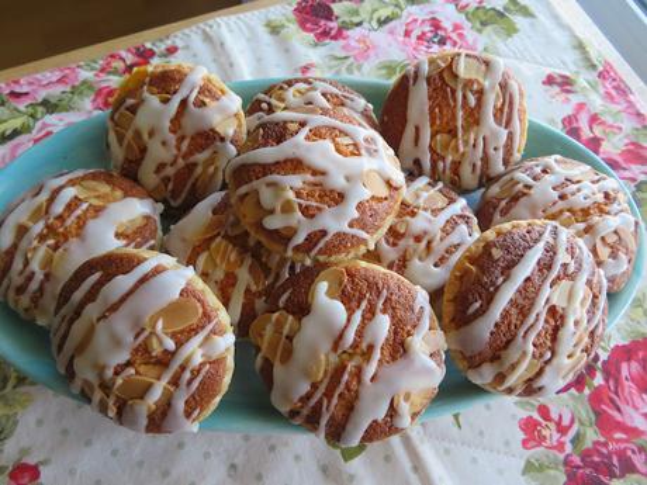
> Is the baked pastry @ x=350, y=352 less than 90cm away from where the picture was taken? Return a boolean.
True
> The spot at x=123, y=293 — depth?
40.5cm
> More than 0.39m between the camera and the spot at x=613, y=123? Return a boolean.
True
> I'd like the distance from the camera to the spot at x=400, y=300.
41.5cm
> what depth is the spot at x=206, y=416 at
41.5cm
